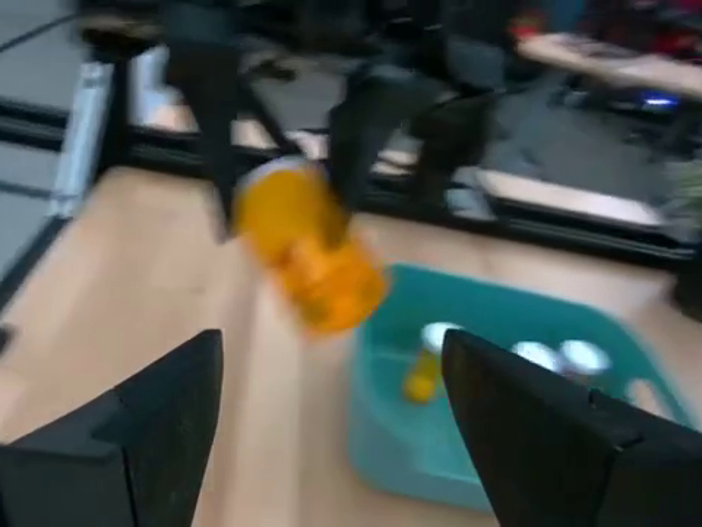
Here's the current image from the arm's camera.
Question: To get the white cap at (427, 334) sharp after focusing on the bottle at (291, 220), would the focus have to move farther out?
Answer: Yes

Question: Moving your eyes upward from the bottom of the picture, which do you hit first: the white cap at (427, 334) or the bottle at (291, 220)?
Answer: The white cap

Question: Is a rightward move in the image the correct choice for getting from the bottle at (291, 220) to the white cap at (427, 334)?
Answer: Yes

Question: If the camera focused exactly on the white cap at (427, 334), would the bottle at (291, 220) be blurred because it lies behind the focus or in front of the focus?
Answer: In front of the focus

